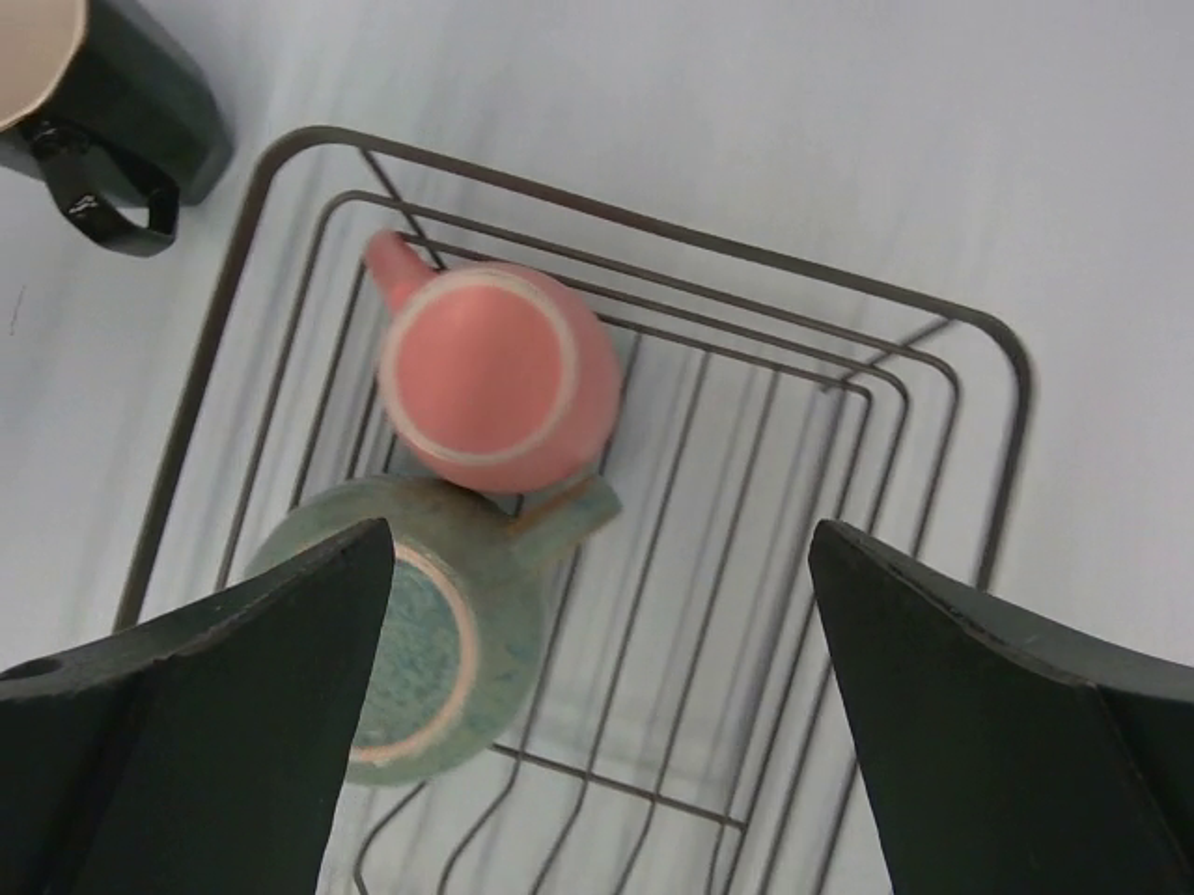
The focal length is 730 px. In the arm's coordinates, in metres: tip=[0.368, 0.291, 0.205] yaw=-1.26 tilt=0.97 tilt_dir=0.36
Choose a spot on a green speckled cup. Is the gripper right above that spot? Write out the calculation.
Green speckled cup: at (467, 614)
Spot straight below the gripper: (633, 519)
Gap right in the image ≈ -0.048 m
Gap up in the image ≈ -0.028 m
Image right, in the arm's axes = (cos(yaw), sin(yaw)) = (cos(-1.26), sin(-1.26)) = (0.306, -0.952)
Image up, in the arm's axes = (-sin(yaw), cos(yaw)) = (0.952, 0.306)
Move = gap right × image right + gap up × image up = -0.048 × (0.306, -0.952) + (-0.028) × (0.952, 0.306) = (-0.041, 0.037) m
Target = tip + move = (0.368, 0.291) + (-0.041, 0.037) = (0.327, 0.328) m
Length of the move = √((-0.041)² + 0.037²) = 0.055 m
Lined up (within 0.02 m)? 0.055 ≥ 0.02, so no
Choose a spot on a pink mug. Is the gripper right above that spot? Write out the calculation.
Pink mug: at (499, 377)
Spot straight below the gripper: (633, 519)
Gap right in the image ≈ -0.034 m
Gap up in the image ≈ 0.042 m
Image right, in the arm's axes = (cos(yaw), sin(yaw)) = (cos(-1.26), sin(-1.26)) = (0.306, -0.952)
Image up, in the arm's axes = (-sin(yaw), cos(yaw)) = (0.952, 0.306)
Move = gap right × image right + gap up × image up = -0.034 × (0.306, -0.952) + 0.042 × (0.952, 0.306) = (0.030, 0.045) m
Target = tip + move = (0.368, 0.291) + (0.030, 0.045) = (0.398, 0.336) m
Length of the move = √(0.030² + 0.045²) = 0.054 m
Lined up (within 0.02 m)? 0.054 ≥ 0.02, so no
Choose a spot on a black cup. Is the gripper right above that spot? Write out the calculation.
Black cup: at (131, 131)
Spot straight below the gripper: (633, 519)
Gap right in the image ≈ -0.182 m
Gap up in the image ≈ 0.144 m
Image right, in the arm's axes = (cos(yaw), sin(yaw)) = (cos(-1.26), sin(-1.26)) = (0.306, -0.952)
Image up, in the arm's axes = (-sin(yaw), cos(yaw)) = (0.952, 0.306)
Move = gap right × image right + gap up × image up = -0.182 × (0.306, -0.952) + 0.144 × (0.952, 0.306) = (0.081, 0.217) m
Target = tip + move = (0.368, 0.291) + (0.081, 0.217) = (0.449, 0.508) m
Length of the move = √(0.081² + 0.217²) = 0.232 m
Lined up (within 0.02 m)? 0.232 ≥ 0.02, so no
